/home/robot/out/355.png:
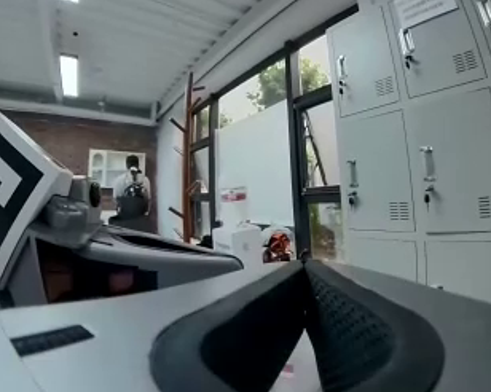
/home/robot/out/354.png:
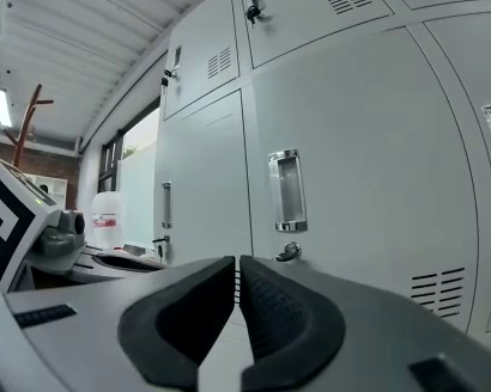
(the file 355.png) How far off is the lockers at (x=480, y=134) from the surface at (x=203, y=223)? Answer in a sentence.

Measured point to point, the surface at (x=203, y=223) and the lockers at (x=480, y=134) are 12.2 ft apart.

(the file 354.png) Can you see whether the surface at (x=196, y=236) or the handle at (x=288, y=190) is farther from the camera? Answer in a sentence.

Of the surface at (x=196, y=236) and the handle at (x=288, y=190), the one with the larger depth is the surface at (x=196, y=236).

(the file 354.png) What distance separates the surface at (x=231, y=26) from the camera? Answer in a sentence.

The picture puts the surface at (x=231, y=26) at a depth of 1.0 ft.

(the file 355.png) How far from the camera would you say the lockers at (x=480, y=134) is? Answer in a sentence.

Judging by eye, the lockers at (x=480, y=134) are 1.5 ft from the camera.

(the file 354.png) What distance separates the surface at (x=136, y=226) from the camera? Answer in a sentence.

The range from the camera to the surface at (x=136, y=226) is 6.5 ft.

